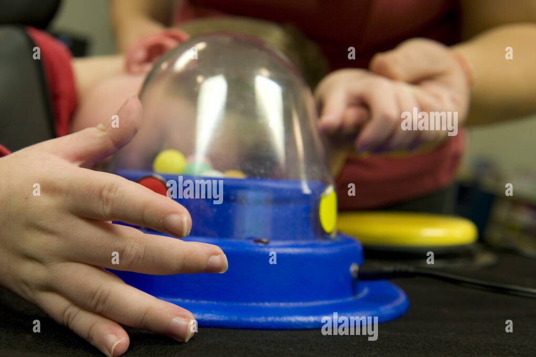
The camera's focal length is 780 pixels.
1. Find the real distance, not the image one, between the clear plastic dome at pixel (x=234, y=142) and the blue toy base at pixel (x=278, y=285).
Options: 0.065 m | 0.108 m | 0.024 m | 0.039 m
0.108 m
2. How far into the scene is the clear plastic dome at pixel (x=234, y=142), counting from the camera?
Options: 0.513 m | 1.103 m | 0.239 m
0.513 m
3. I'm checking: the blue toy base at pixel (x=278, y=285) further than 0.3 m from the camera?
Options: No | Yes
Yes
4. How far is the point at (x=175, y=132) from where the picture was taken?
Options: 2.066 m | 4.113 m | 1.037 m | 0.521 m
0.521 m
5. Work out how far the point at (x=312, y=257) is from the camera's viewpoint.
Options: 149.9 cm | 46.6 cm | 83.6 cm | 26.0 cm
46.6 cm
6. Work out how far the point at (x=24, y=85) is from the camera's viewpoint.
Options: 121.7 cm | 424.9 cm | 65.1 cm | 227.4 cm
65.1 cm
